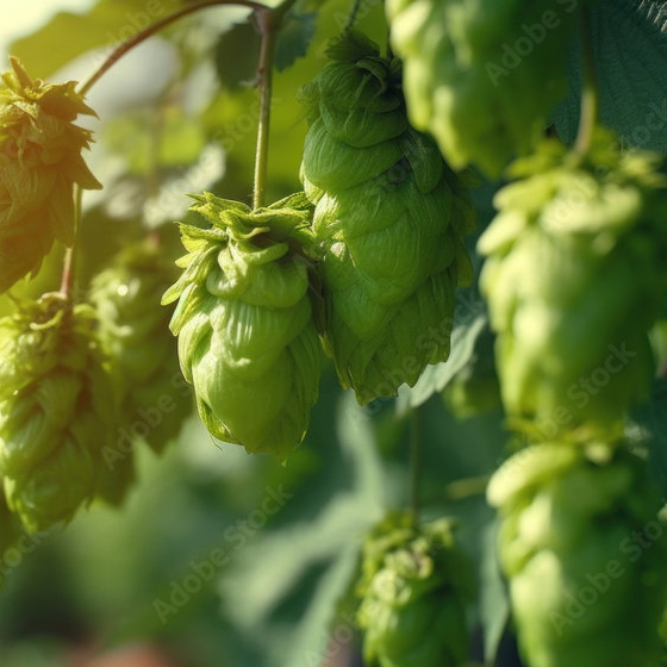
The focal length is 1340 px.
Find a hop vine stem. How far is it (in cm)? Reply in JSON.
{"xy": [415, 465], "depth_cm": 34.0}
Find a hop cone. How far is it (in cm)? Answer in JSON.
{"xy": [380, 222], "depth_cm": 23.0}
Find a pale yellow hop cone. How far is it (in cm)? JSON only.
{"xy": [20, 176], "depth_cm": 25.4}
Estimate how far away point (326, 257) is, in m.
0.237
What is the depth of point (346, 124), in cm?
23.6
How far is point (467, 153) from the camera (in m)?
0.195
